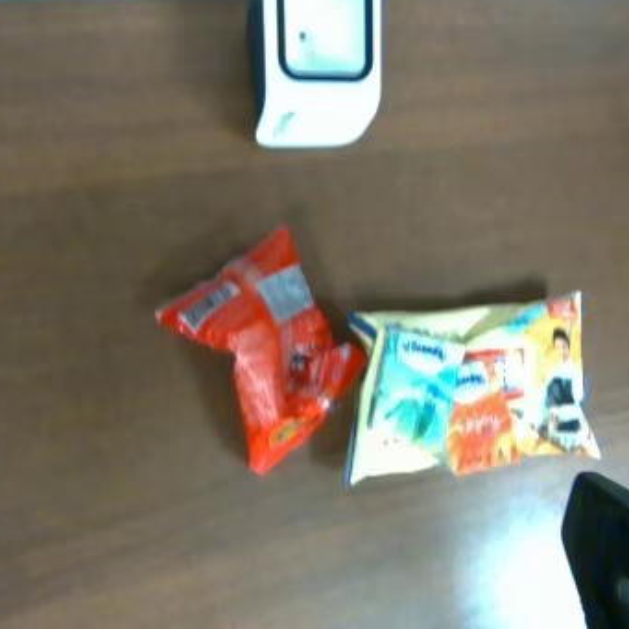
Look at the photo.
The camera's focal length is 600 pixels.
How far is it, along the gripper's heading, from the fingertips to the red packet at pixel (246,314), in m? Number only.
0.285
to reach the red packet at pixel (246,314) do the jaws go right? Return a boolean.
false
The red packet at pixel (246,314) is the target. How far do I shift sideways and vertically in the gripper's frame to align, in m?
left: 0.020 / down: 0.114
